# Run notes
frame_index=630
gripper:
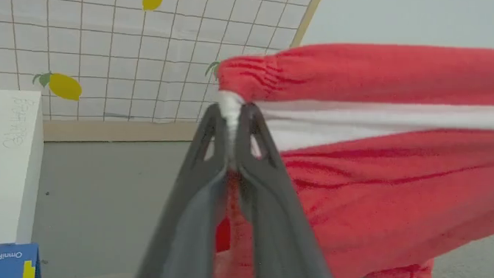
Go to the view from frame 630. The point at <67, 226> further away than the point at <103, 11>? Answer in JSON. {"estimate": true}
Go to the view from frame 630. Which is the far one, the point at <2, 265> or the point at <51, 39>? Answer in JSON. {"estimate": "point at <51, 39>"}
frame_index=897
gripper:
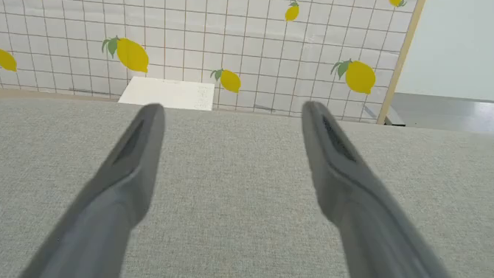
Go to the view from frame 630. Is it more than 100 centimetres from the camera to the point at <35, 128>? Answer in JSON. {"estimate": false}
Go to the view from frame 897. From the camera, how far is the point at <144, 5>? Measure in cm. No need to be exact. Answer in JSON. {"estimate_cm": 81}
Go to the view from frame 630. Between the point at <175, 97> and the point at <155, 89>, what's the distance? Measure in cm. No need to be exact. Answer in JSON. {"estimate_cm": 5}
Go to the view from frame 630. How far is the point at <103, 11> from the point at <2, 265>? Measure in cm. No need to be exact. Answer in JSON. {"estimate_cm": 38}
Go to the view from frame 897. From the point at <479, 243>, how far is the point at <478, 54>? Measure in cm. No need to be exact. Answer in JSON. {"estimate_cm": 101}
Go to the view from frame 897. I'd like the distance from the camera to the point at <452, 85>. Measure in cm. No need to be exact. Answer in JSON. {"estimate_cm": 117}
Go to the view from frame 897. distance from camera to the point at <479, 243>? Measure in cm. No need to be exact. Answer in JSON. {"estimate_cm": 31}
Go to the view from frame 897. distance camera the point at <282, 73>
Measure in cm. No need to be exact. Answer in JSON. {"estimate_cm": 93}
